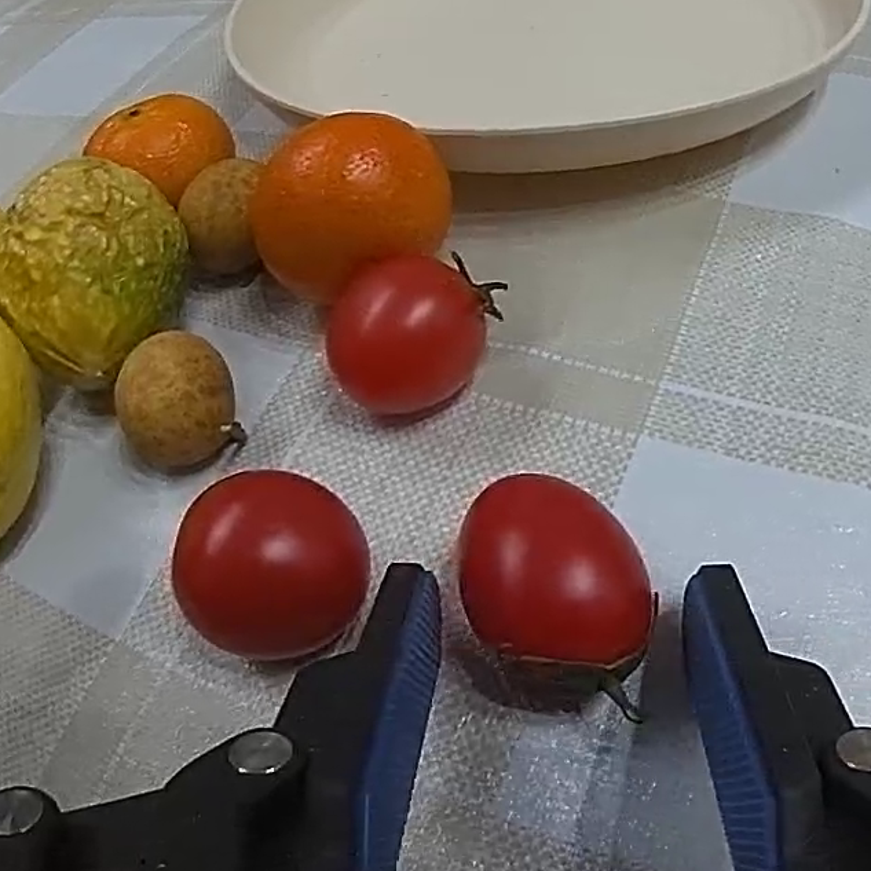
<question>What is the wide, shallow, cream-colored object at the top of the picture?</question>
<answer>It is an empty plate or shallow dish with a raised rim.</answer>
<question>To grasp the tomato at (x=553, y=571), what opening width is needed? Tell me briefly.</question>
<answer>roughly 3.1 cm</answer>
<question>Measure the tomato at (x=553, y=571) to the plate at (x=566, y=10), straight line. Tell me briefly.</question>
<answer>About 23.3 cm.</answer>
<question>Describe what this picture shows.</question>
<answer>A black gripper with blue pads reaches around a red tomato on a checked tablecloth, with more tomatoes, orange citrus, small brown fruits, yellowish fruits and an empty cream plate nearby.</answer>
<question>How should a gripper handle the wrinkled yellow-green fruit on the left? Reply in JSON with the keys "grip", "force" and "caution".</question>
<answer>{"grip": "close the jaws evenly on opposite sides of the fruit", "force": "gentle", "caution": "avoid bumping the other fruit close beside it"}</answer>
